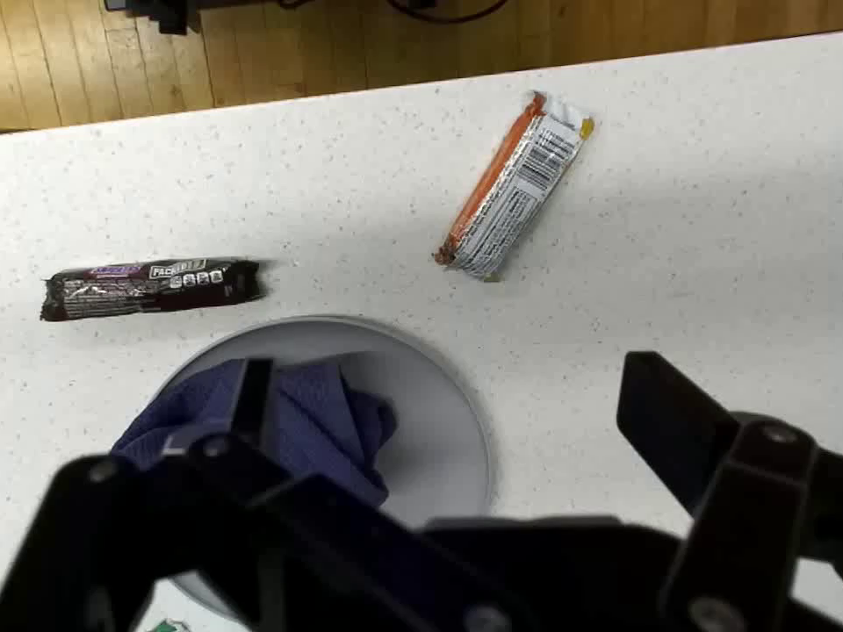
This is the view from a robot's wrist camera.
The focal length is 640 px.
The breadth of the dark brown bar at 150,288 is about 0.032 m.
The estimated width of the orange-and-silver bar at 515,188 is 0.042 m.
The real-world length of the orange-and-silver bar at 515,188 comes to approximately 0.120 m.
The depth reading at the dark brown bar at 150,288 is 0.401 m.
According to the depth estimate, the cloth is 0.390 m from the camera.
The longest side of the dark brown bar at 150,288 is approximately 0.135 m.
